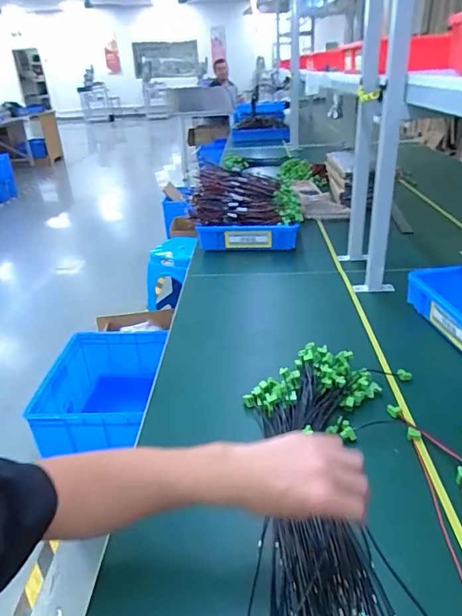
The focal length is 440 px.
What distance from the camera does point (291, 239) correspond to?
48.68 inches

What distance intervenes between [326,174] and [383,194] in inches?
38.76

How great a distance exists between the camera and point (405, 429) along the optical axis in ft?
2.009

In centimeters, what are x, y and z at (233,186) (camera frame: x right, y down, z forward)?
(0.9, -36.4, 132.5)

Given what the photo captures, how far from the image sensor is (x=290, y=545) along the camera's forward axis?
480 millimetres

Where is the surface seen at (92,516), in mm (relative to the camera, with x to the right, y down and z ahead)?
(-131, 197, 421)

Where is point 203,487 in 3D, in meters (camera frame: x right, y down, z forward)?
(-0.026, 0.171, 0.421)

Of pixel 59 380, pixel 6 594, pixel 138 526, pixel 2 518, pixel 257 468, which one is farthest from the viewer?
pixel 59 380

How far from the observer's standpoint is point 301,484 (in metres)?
0.398

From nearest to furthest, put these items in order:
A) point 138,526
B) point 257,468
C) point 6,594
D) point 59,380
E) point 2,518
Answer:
point 2,518 → point 257,468 → point 138,526 → point 6,594 → point 59,380

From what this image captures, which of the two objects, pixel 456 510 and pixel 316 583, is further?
pixel 456 510

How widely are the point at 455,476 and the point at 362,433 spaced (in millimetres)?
120

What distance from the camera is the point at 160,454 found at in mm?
452

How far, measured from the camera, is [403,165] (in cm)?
203.7

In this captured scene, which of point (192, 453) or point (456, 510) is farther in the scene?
point (456, 510)

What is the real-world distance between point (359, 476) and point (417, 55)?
1.176 meters

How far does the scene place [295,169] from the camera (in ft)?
6.285

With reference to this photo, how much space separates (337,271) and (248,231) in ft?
0.884

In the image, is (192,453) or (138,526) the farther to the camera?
(138,526)

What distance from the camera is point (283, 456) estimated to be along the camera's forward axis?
1.407 ft

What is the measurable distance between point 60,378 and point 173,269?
74.7 centimetres

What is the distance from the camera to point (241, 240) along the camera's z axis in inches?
48.82
